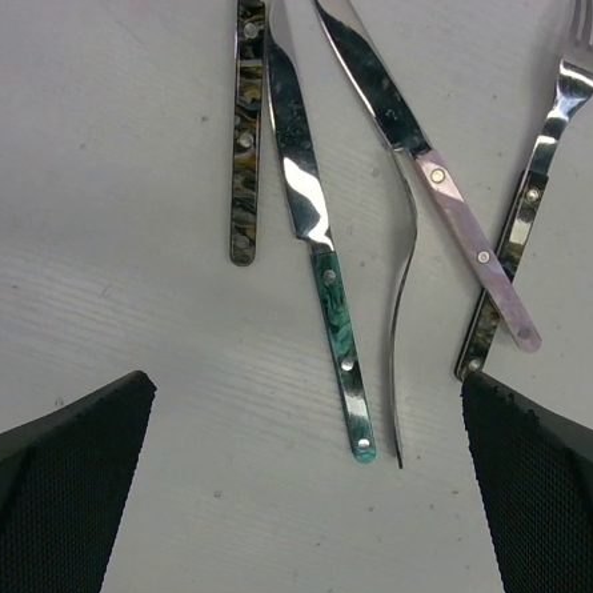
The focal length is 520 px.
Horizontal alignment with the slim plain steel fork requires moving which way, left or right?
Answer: right
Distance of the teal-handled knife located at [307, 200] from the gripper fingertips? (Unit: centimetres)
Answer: 13.2 cm
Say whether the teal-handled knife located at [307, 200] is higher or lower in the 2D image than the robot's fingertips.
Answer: higher
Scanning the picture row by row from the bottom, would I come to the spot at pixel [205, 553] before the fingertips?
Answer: yes
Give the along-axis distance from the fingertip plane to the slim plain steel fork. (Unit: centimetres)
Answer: 17.5 cm
